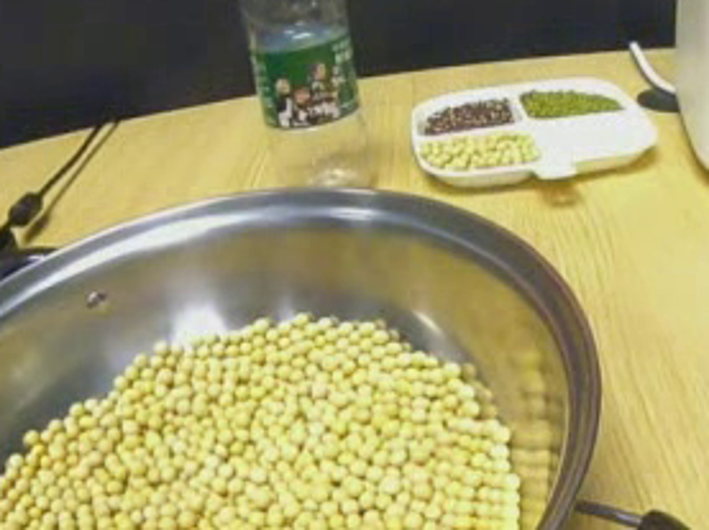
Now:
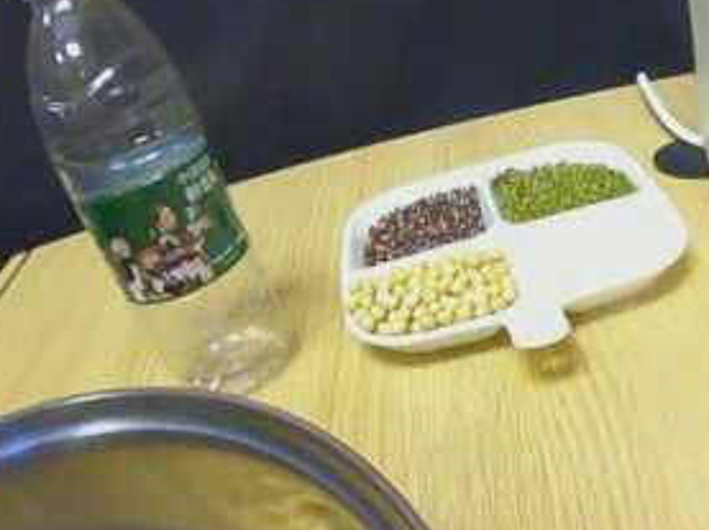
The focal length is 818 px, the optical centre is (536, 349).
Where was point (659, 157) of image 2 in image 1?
[642, 96]
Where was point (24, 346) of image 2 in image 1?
[133, 179]
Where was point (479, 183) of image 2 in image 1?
[510, 97]
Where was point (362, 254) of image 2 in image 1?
[425, 129]
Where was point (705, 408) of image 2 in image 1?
[659, 229]
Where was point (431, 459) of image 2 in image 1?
hidden
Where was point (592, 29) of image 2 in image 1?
out of view
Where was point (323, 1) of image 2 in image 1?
out of view
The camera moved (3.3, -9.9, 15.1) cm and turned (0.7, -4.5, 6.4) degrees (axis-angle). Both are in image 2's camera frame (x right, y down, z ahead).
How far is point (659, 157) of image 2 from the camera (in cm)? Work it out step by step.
Same point in image 1: (642, 96)
Lens distortion: too large to triangulate
Depth by eye ≈ 43.0 cm
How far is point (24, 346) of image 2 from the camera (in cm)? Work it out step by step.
Same point in image 1: (133, 179)
Lens distortion: too large to triangulate
Depth by eye ≈ 41.8 cm
